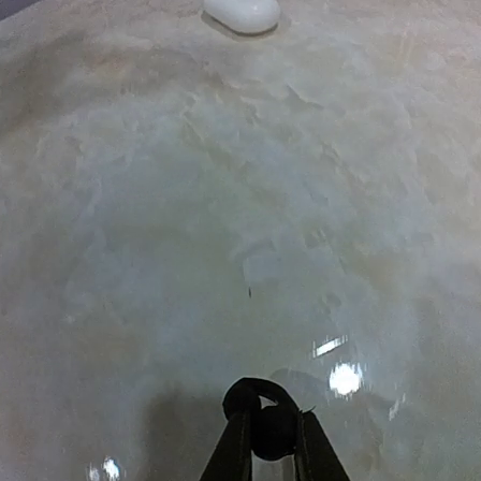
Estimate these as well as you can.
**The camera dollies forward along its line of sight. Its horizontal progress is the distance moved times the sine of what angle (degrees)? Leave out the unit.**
27

